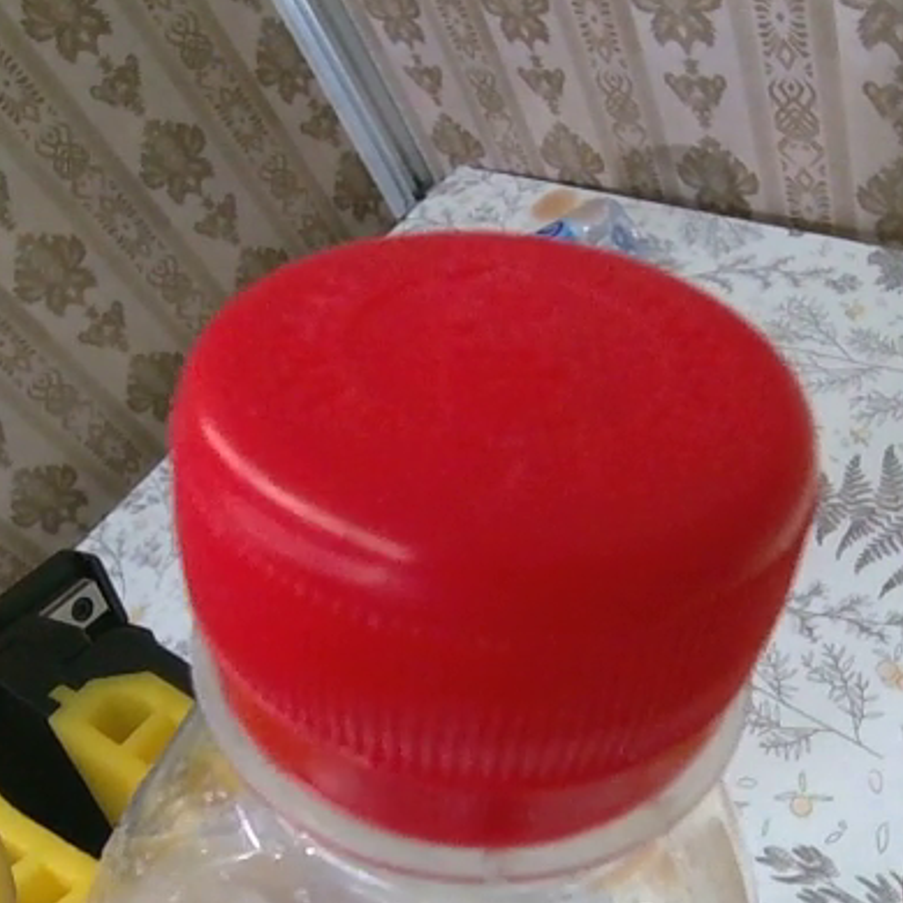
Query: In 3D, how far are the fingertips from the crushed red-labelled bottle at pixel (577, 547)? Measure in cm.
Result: 6.3
